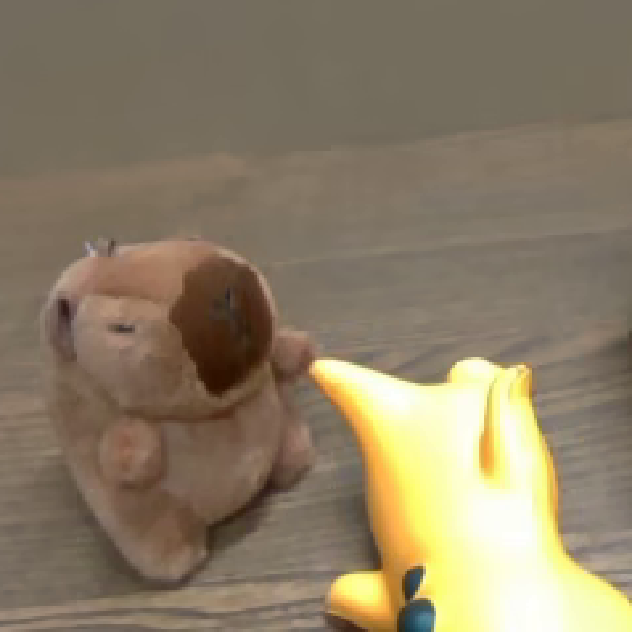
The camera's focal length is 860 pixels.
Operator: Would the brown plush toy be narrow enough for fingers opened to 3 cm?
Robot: nope
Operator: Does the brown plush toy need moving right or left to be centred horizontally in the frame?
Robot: right
